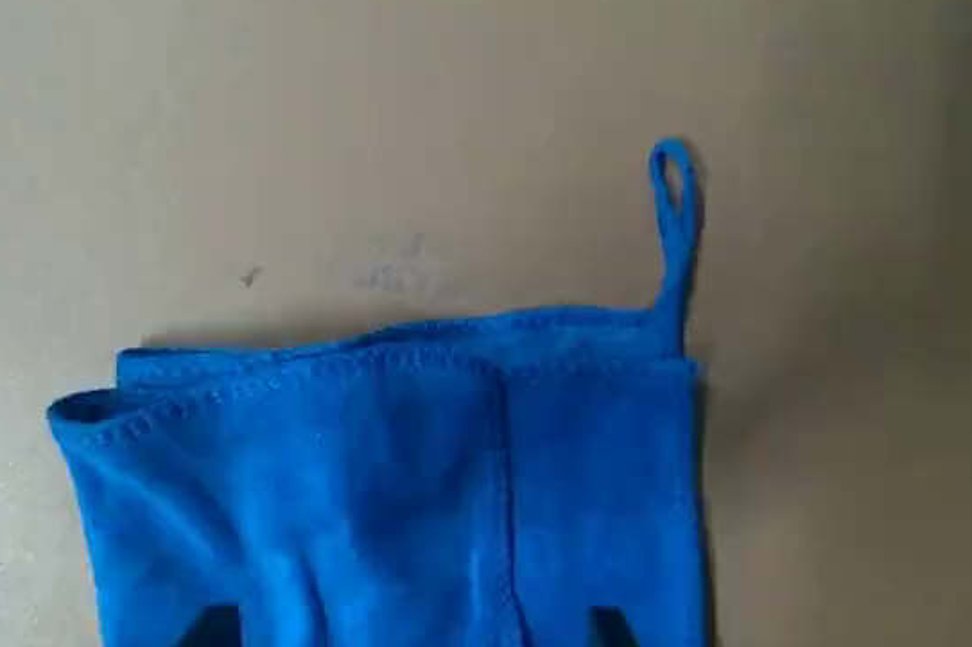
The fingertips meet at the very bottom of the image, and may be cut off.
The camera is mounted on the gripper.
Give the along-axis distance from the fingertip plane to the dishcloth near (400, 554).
3cm
